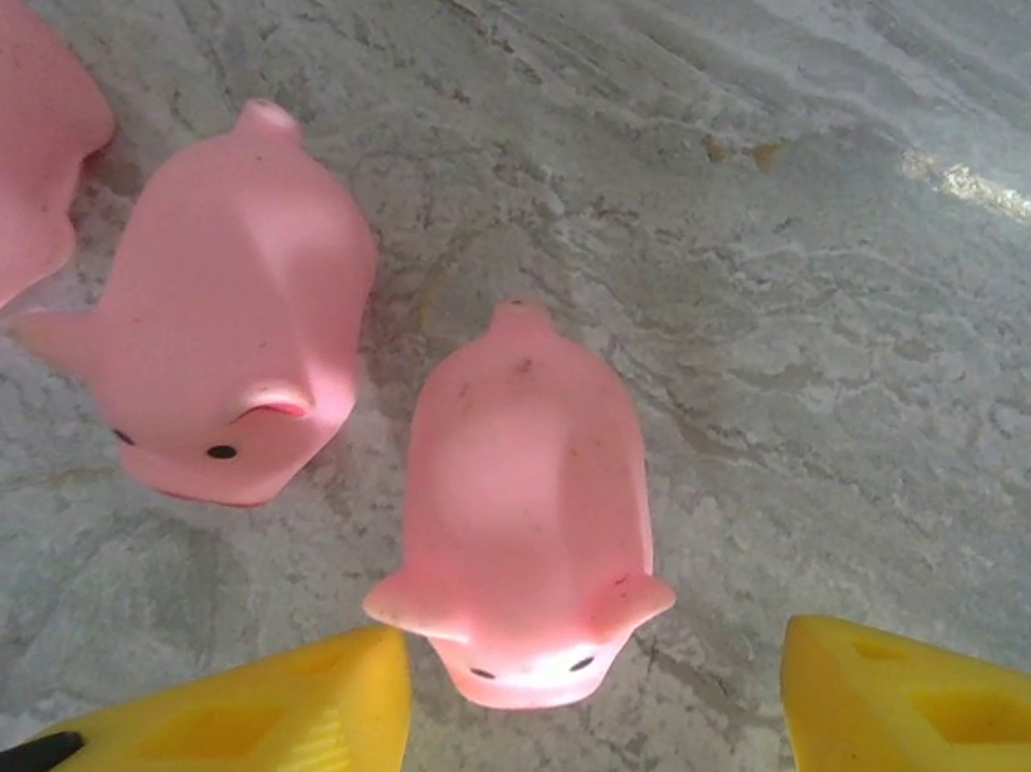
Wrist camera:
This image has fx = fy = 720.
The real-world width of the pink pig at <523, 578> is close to 3.5 centimeters.
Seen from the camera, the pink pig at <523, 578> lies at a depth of 7.7 centimeters.
